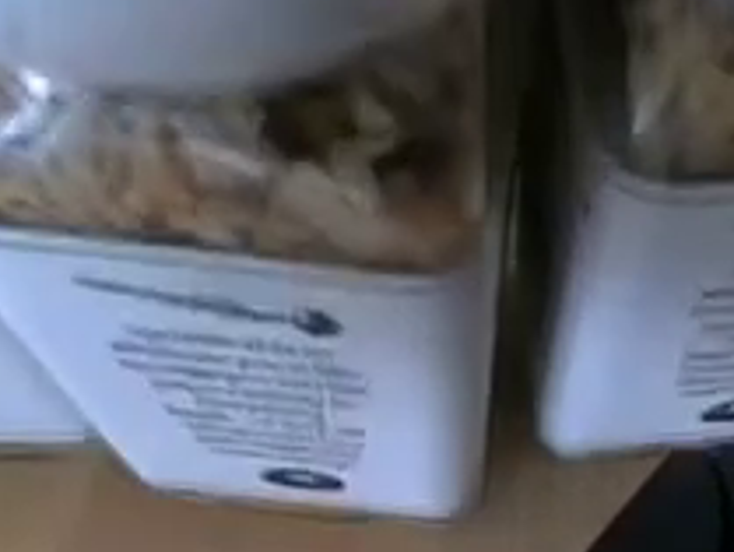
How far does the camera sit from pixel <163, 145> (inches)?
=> About 3.1 inches
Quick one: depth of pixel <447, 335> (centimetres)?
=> About 9.5 centimetres
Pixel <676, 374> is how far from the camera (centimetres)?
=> About 11.7 centimetres
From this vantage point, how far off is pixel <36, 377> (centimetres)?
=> About 12.3 centimetres
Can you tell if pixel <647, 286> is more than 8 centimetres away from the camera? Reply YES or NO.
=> YES
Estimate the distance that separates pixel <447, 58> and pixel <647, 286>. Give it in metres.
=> About 0.032 metres
